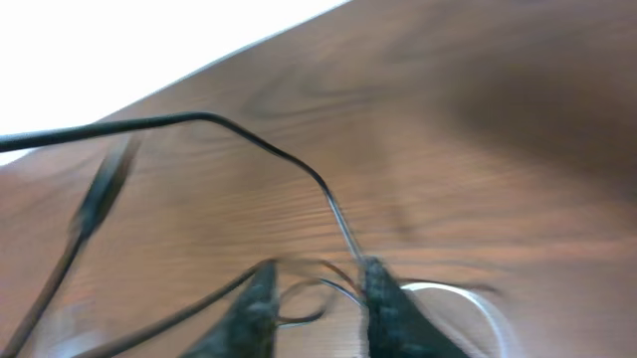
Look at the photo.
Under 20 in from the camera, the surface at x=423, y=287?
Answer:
yes
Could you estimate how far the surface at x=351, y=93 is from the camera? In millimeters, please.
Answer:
about 374 mm
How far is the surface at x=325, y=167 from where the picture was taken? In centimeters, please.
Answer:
about 36.8 cm
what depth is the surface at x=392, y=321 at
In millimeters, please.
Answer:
about 66 mm
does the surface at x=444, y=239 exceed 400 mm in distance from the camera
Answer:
no
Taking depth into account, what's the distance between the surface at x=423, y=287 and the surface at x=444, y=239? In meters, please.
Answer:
about 0.049 m
